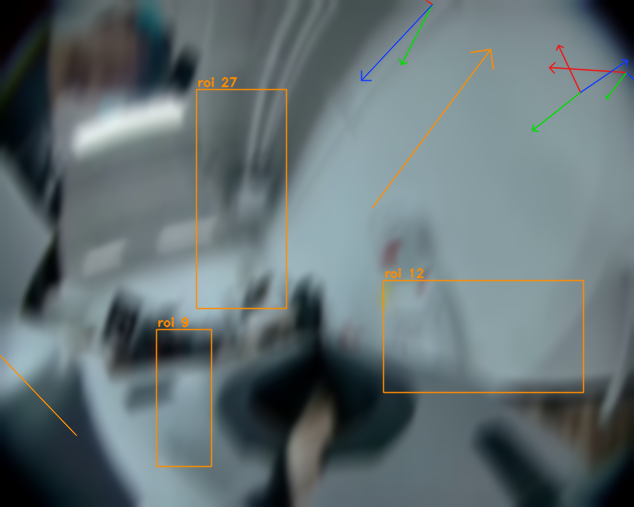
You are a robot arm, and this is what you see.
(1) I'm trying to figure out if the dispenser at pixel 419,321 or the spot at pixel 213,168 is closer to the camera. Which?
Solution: I'd say the dispenser at pixel 419,321.
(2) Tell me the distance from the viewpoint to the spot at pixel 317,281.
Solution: About 2.21 m from the camera.
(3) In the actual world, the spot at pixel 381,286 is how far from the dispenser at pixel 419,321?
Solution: 0.57 m or so.
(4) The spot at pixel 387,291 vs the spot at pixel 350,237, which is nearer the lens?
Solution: The spot at pixel 387,291 is nearer.
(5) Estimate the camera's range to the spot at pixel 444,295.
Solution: Estimated at 0.73 m.
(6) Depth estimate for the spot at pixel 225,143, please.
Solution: It's 1.97 m away.
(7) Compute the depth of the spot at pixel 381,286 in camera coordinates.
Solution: The camera is 1.23 m from the spot at pixel 381,286.
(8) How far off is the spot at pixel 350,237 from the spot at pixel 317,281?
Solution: 0.99 m or so.
